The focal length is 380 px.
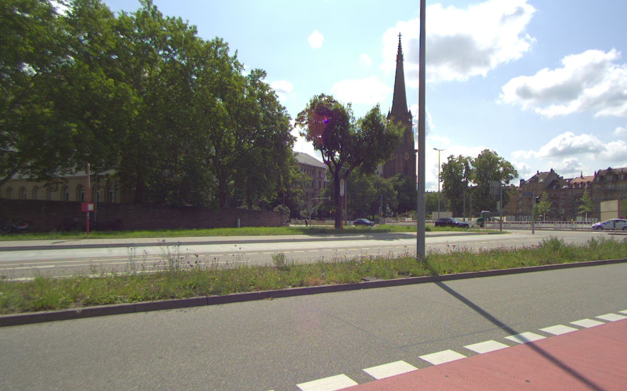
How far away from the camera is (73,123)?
77.7 feet

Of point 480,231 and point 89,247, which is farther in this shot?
point 480,231

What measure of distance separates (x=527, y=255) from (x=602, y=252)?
12.0ft

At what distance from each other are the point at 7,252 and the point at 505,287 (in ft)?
53.0

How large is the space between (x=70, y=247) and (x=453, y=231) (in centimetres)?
2301

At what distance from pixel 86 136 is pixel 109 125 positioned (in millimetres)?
2888

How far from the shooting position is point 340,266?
842 centimetres

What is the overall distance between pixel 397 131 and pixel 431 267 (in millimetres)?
23560

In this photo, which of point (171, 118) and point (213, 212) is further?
point (213, 212)

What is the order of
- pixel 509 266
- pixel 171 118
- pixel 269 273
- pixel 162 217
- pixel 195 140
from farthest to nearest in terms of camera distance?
pixel 162 217 > pixel 171 118 > pixel 195 140 > pixel 509 266 > pixel 269 273

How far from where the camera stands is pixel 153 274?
7.27 m

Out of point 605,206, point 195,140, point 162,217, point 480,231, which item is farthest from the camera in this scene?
point 605,206

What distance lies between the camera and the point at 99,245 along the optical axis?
16.7 meters

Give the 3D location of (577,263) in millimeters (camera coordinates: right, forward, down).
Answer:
(7591, 10775, 1875)

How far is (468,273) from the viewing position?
8.65m

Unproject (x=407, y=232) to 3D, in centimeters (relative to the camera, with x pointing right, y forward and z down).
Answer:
(629, 2538, 237)

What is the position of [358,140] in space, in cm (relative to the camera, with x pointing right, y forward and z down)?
(364, 3075, -424)

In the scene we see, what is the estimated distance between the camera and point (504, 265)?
9.50 meters

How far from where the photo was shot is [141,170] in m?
32.9

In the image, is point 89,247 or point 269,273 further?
point 89,247

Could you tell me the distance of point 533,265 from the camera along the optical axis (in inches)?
392

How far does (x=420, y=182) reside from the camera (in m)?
9.57

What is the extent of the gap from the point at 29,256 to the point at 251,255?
7.59 meters
